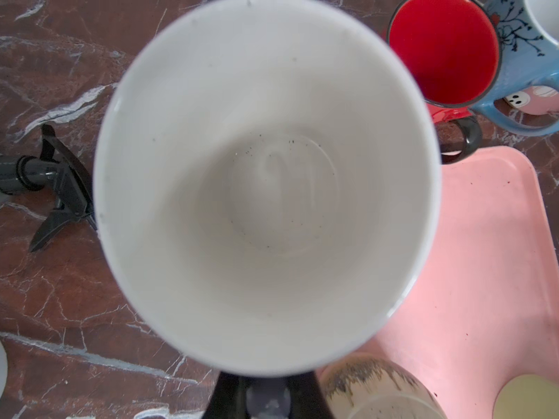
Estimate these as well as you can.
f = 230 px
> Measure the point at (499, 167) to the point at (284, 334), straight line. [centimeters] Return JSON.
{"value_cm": 31.2}
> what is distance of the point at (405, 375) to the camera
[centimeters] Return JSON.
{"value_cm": 18.2}
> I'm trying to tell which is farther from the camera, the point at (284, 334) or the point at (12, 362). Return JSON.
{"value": "point at (12, 362)"}
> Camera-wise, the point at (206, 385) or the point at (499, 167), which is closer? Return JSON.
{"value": "point at (206, 385)"}
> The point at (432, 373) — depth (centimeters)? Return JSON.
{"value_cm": 23.3}
